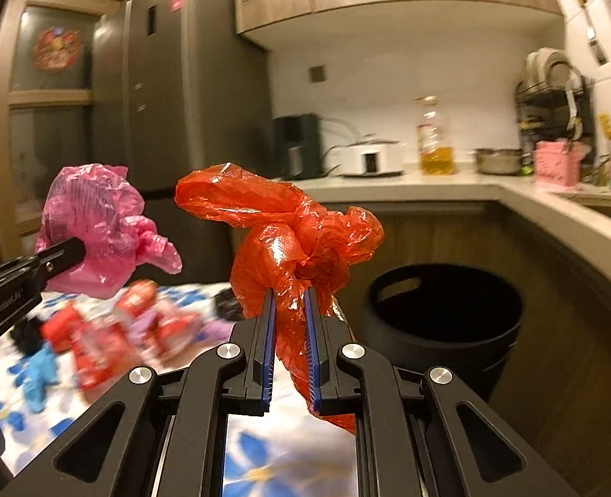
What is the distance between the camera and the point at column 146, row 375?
0.066 m

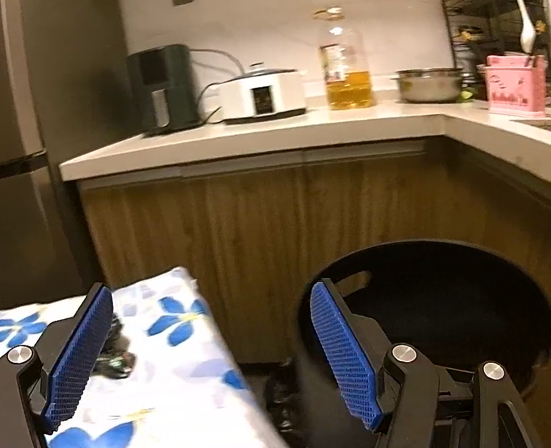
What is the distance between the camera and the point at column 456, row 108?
0.768 m

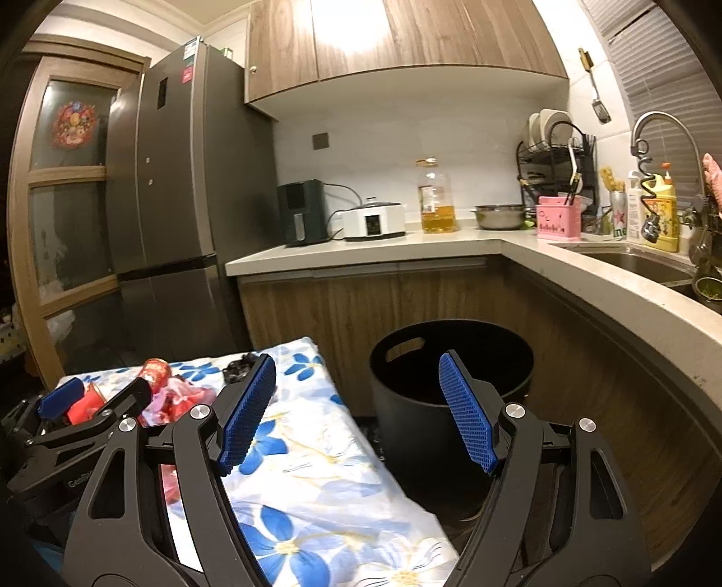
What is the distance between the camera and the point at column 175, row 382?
0.291 m

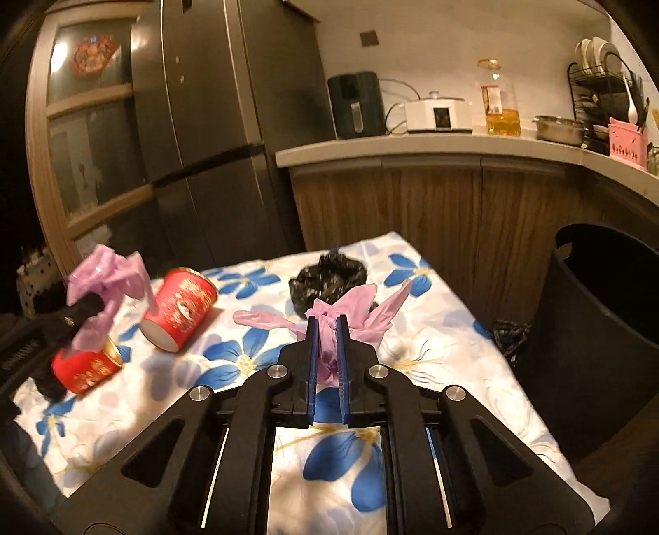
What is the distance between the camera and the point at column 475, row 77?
0.768 m

